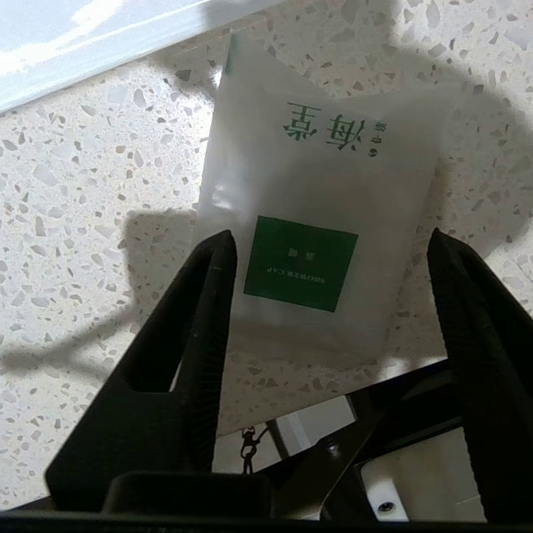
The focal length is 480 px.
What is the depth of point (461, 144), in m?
0.147
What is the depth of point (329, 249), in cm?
14.2
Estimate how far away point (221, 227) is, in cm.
14.2
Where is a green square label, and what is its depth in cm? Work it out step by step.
Location: (302, 254)
Opposite edges: (251, 253), (346, 273)
Size in the image = √((346 − 251)² + (273 − 253)²) = 97 px
Physical size ≈ 2.9 cm
Distance from the camera = focal length × physical size ÷ size in the image = 480 × 2.9 ÷ 97 = 14.4 cm
